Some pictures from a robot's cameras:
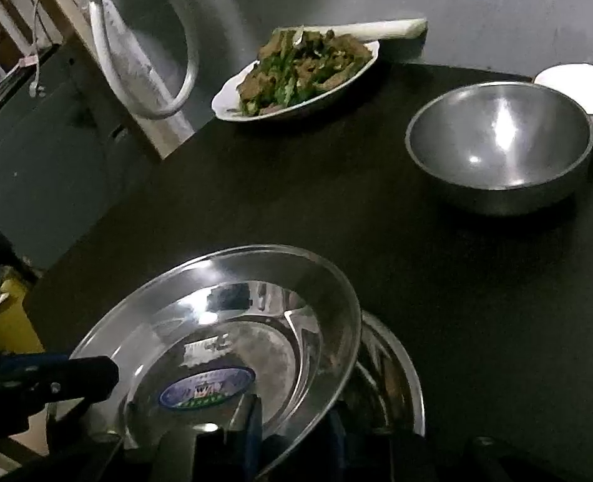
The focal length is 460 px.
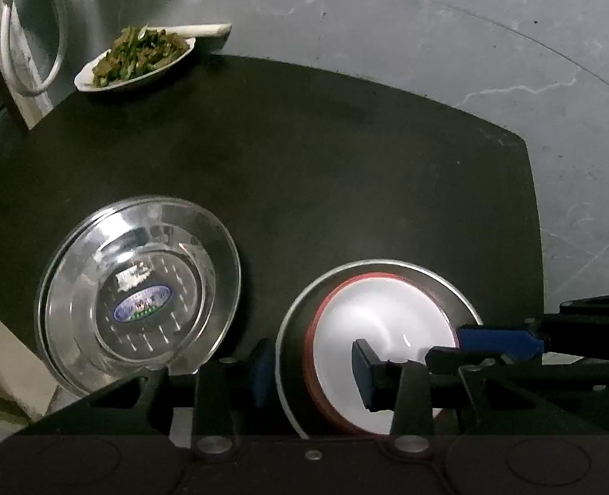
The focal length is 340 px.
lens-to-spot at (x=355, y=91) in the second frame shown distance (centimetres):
41
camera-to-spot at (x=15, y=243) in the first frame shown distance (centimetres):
98
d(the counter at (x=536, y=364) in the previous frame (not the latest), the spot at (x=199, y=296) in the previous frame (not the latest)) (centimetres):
17
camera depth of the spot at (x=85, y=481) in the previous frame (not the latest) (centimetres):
7
